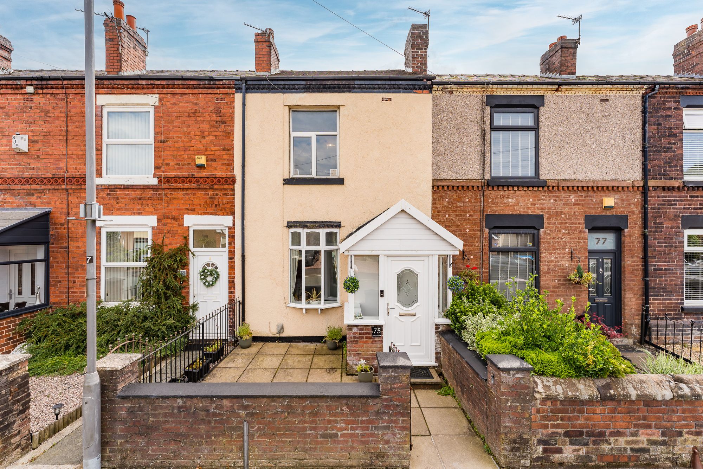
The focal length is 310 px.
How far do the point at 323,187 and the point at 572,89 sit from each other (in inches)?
283

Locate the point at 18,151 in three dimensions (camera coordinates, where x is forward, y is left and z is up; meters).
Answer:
(7.93, 8.52, 2.12)

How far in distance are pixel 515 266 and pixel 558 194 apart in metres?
2.22

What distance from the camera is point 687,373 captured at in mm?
4270

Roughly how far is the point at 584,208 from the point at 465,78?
4789 mm

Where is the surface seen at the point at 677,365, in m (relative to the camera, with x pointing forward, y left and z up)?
(4.43, -4.65, -1.87)

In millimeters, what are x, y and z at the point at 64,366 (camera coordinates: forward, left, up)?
(6324, 5867, -2688)

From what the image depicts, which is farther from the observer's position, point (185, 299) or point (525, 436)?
point (185, 299)

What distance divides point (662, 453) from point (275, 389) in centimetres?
491

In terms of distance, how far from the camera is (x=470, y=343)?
5523 mm

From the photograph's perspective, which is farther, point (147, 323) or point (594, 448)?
point (147, 323)

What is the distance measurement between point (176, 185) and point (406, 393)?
7297 mm

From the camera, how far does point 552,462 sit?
154 inches

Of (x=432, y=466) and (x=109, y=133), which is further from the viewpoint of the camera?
(x=109, y=133)

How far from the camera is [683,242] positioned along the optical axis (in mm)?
8375

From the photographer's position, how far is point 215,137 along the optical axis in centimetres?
799

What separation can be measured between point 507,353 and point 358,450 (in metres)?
2.39

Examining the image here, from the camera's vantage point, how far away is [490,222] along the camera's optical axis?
8.29 meters

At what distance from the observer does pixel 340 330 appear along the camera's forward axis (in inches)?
295

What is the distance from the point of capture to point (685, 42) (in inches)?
378

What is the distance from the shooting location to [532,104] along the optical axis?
8.38 m
